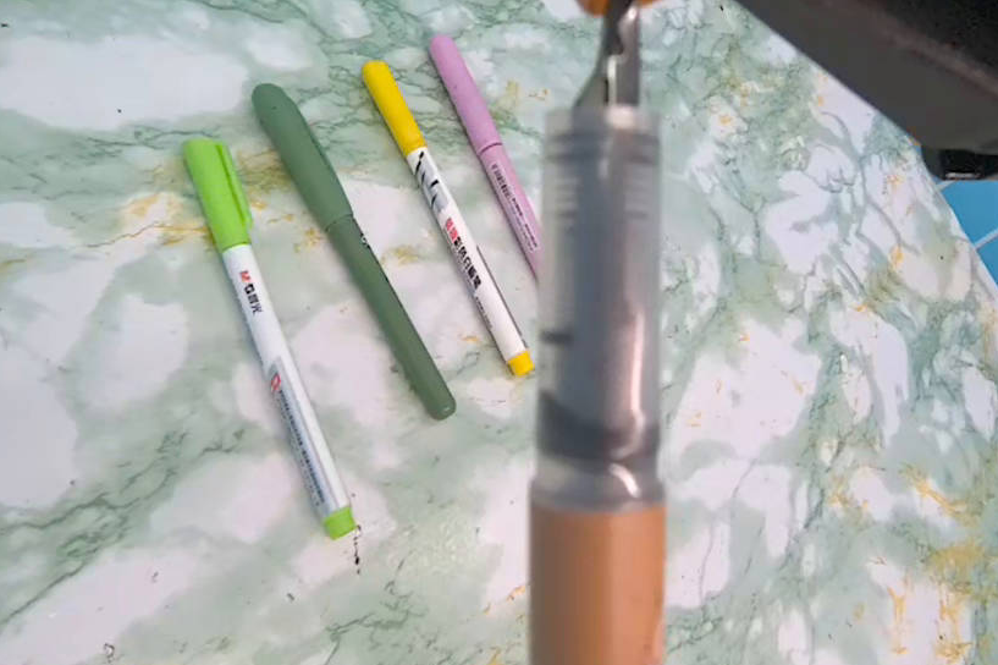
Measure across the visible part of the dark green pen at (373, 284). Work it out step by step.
True span ≈ 13.8 cm
Endpoints: (262, 85), (447, 415)
Span in the image = sqrt((447 - 262)^2 + (415 - 85)^2) = 378 px
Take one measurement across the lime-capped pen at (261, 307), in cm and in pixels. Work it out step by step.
True span ≈ 13.8 cm
Endpoints: (202, 138), (340, 534)
Span in the image = sqrt((340 - 202)^2 + (534 - 138)^2) = 419 px
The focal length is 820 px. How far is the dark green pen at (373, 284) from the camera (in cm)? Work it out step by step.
Distance = focal length * true span / span in the image = 820 * 13.8 / 378 = 29.9 cm
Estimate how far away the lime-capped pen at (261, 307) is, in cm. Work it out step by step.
Distance = focal length * true span / span in the image = 820 * 13.8 / 419 = 27.0 cm
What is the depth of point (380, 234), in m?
0.332
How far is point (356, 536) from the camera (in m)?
0.276
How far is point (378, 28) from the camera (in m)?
0.377
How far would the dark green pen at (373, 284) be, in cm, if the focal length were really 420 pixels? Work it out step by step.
Distance = focal length * true span / span in the image = 420 * 13.8 / 378 = 15.3 cm
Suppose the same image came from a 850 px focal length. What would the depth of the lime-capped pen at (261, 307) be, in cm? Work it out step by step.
Distance = focal length * true span / span in the image = 850 * 13.8 / 419 = 28.0 cm
